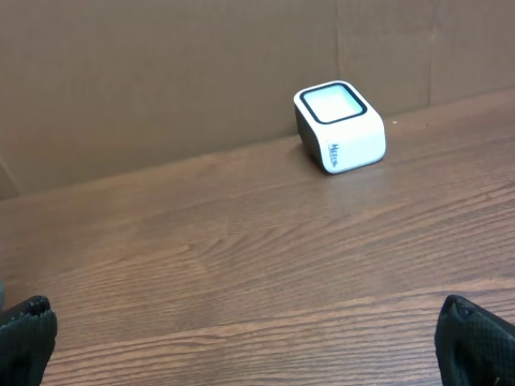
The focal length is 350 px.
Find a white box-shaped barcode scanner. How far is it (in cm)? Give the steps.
Location: (340, 128)
Opposite edges: (301, 136), (378, 115)
Size in pixels = √((378 − 301)² + (136 − 115)²) = 80 px
Real size ≈ 10.6 cm
Distance = focal length × real size / size in pixels = 350 × 10.6 / 80 = 46.4 cm
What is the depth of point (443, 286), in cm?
28.0
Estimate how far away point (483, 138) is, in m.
0.46
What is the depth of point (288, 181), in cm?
47.9
